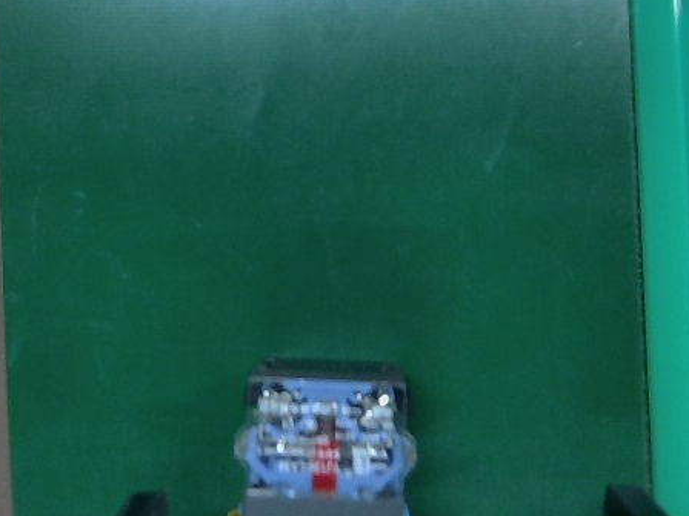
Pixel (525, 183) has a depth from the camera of 16.4 cm.
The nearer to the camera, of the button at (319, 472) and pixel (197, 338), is the button at (319, 472).
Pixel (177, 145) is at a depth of 16.4 cm.
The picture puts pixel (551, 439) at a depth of 16.6 cm.
